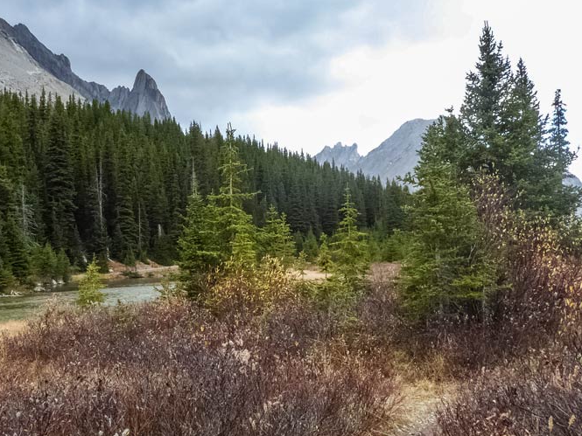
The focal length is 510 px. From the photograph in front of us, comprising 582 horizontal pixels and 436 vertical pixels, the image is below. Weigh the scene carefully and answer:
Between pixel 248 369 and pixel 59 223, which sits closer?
pixel 248 369

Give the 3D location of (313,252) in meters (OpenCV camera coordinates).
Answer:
(2.41, 4.18, 58.37)

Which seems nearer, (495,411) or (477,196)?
(495,411)

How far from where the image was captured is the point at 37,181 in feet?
183

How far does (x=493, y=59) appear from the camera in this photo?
20.7m

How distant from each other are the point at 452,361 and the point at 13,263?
3947 centimetres

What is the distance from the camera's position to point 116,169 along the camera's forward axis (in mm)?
65558

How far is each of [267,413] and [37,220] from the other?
54.3 m

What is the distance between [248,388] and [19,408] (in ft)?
7.60

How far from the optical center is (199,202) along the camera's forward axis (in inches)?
662

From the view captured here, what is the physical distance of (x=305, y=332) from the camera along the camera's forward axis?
9.67 metres

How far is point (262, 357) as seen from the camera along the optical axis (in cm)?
707

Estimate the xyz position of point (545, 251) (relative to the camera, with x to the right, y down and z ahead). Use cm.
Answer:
(561, 80, 1191)

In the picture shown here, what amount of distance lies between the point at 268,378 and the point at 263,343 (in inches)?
89.7

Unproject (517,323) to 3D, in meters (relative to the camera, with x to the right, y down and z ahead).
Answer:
(3.96, 1.91, 9.27)

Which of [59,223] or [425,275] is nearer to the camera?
[425,275]

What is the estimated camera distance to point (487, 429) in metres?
4.36

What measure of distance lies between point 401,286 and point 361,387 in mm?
4551

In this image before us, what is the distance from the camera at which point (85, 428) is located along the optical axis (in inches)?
153

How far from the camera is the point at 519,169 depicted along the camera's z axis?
786 inches

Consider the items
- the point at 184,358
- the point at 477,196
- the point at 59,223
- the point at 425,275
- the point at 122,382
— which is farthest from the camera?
the point at 59,223

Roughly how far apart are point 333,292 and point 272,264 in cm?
198

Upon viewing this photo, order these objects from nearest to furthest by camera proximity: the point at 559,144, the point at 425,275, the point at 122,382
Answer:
the point at 122,382 → the point at 425,275 → the point at 559,144
